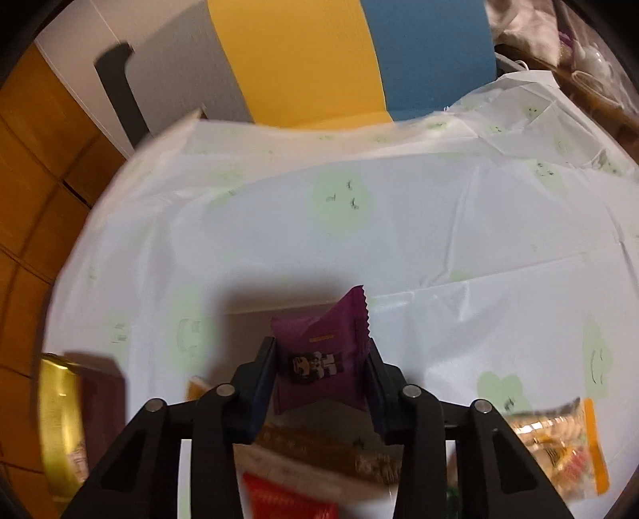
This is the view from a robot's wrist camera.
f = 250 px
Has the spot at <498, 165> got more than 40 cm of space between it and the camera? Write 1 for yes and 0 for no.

0

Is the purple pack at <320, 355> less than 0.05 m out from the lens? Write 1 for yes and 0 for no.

0

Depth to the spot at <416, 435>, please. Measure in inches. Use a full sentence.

The camera is separated from the spot at <416, 435> by 2.1 in.

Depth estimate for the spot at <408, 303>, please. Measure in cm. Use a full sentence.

The spot at <408, 303> lies at roughly 14.2 cm from the camera.

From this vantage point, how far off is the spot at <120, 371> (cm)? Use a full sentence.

Seen from the camera, the spot at <120, 371> lies at a depth of 17.1 cm.

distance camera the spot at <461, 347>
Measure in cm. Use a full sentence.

The spot at <461, 347> appears at a camera distance of 12.2 cm.

